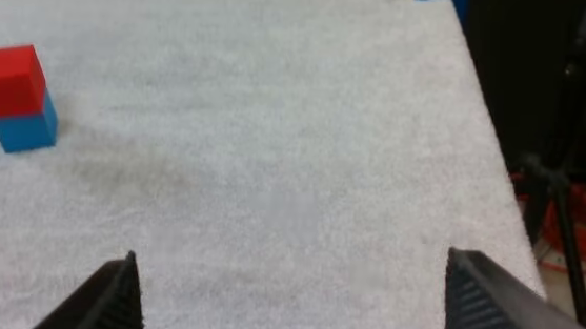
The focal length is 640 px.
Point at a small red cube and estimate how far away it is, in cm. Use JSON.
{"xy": [9, 80], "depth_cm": 47.2}
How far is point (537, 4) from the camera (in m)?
1.08
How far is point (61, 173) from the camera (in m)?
0.50
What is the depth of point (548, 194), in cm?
107.0
